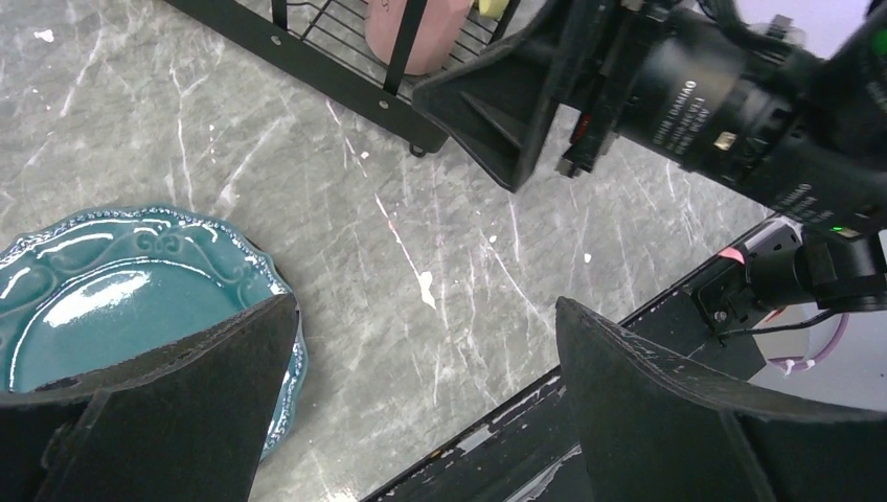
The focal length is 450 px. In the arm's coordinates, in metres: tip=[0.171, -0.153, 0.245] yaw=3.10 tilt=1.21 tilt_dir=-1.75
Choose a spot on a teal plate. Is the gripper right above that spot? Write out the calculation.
Teal plate: pixel (131, 276)
Where the gripper would land: (335, 355)
Error right in the image ~ -0.143 m
Error up in the image ~ 0.044 m
Image right, in the arm's axes = (cos(yaw), sin(yaw)) = (cos(3.10), sin(3.10)) = (-0.999, 0.042)
Image up, in the arm's axes = (-sin(yaw), cos(yaw)) = (-0.042, -0.999)
Move = error right * image right + error up * image up = -0.143 * (-0.999, 0.042) + 0.044 * (-0.042, -0.999) = (0.141, -0.050) m
New position = tip + move = (0.171, -0.153) + (0.141, -0.050) = (0.312, -0.203) m
Distance to move = sqrt(0.141**2 + (-0.050)**2) = 0.150 m
Lined up (within 0.02 m)? 0.150 >= 0.02, so no
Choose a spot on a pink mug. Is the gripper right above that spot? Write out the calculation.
Pink mug: pixel (438, 30)
Where the gripper would land: (335, 355)
Error right in the image ~ 0.050 m
Error up in the image ~ 0.256 m
Image right, in the arm's axes = (cos(yaw), sin(yaw)) = (cos(3.10), sin(3.10)) = (-0.999, 0.042)
Image up, in the arm's axes = (-sin(yaw), cos(yaw)) = (-0.042, -0.999)
Move = error right * image right + error up * image up = 0.050 * (-0.999, 0.042) + 0.256 * (-0.042, -0.999) = (-0.061, -0.254) m
New position = tip + move = (0.171, -0.153) + (-0.061, -0.254) = (0.110, -0.407) m
Distance to move = sqrt((-0.061)**2 + (-0.254)**2) = 0.261 m
Lined up (within 0.02 m)? 0.261 >= 0.02, so no
